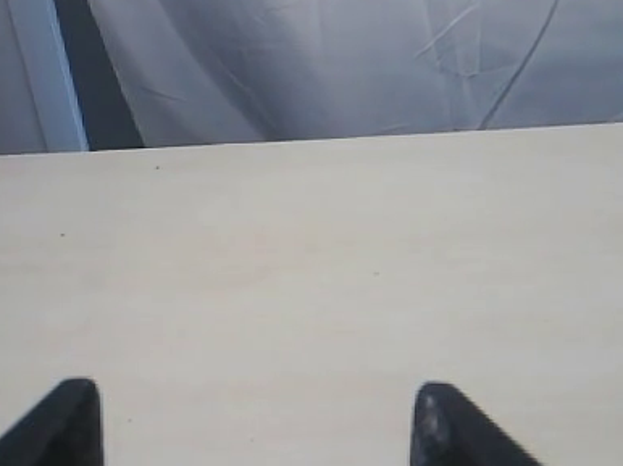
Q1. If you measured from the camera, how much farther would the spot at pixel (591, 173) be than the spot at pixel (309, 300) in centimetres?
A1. Approximately 12.6 cm.

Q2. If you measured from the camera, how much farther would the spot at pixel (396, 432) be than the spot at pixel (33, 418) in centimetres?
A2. Approximately 28.2 cm.

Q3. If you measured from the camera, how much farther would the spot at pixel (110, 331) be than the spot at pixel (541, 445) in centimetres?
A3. Approximately 9.3 cm.

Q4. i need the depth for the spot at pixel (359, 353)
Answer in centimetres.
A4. Maybe 43.4 cm.

